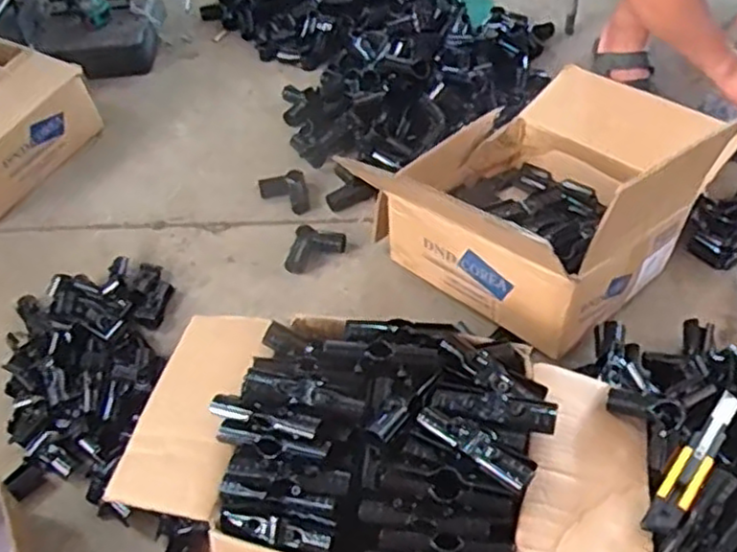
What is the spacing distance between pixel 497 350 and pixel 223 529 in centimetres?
37.0

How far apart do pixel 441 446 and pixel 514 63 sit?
906 mm

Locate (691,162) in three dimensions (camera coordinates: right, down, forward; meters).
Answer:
(0.388, -0.135, 0.862)

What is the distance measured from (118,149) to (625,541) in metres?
1.122

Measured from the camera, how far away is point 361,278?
43.46 inches

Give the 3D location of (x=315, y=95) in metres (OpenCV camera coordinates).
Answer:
(-0.099, -0.335, 1.321)

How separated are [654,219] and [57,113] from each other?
1.036m

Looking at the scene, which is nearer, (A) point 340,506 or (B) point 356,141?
(A) point 340,506

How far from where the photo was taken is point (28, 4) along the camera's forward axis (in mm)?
1610

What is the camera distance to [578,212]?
111.3 cm

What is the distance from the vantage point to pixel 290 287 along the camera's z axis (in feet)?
3.665

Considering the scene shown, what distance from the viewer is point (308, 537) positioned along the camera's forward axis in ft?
2.334

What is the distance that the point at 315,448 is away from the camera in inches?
28.77

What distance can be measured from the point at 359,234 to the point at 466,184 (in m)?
0.196

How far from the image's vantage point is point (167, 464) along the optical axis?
0.782 metres

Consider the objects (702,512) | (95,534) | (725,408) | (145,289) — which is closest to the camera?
(702,512)

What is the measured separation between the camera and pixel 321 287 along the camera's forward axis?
1104 mm

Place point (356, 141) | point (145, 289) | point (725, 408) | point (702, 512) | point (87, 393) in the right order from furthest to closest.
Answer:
point (356, 141) → point (145, 289) → point (87, 393) → point (725, 408) → point (702, 512)

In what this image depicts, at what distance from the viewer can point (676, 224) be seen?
38.98 inches

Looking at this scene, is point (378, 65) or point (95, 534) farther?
point (378, 65)

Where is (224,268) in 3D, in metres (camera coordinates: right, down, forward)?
(-0.237, -0.011, 1.150)

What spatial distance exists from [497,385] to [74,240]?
0.805 metres

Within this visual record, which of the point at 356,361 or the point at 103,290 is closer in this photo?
the point at 356,361
